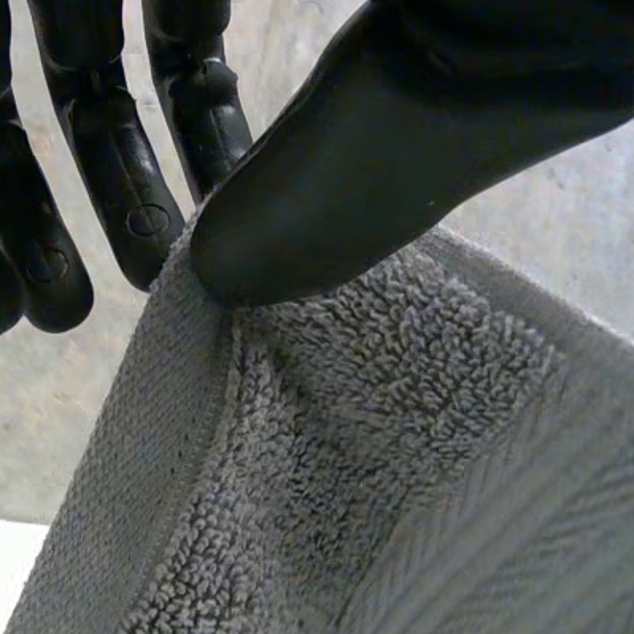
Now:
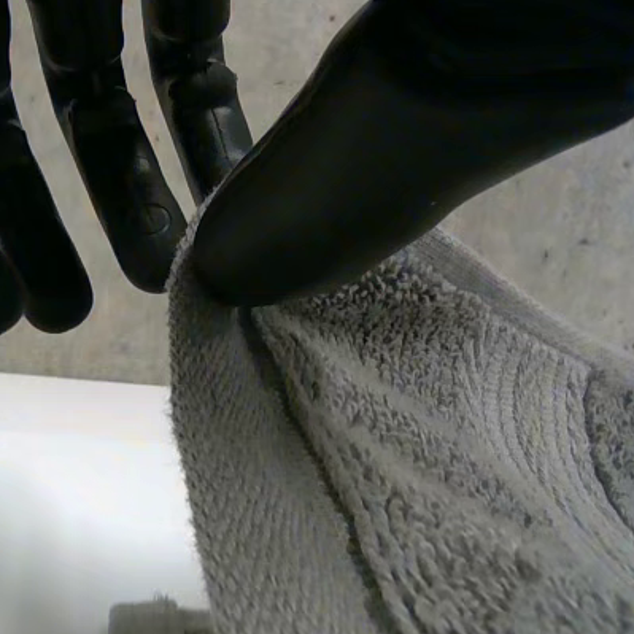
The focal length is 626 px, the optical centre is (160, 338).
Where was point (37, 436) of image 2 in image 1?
out of view
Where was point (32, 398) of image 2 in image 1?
out of view
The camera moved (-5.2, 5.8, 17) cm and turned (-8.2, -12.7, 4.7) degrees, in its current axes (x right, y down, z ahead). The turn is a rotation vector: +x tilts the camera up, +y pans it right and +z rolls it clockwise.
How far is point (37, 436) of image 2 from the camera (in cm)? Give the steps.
Same point in image 1: out of view, so can't triangulate
Depth ~ 36.8 cm
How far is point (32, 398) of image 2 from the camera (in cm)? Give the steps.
Same point in image 1: out of view, so can't triangulate
Depth ~ 44.8 cm
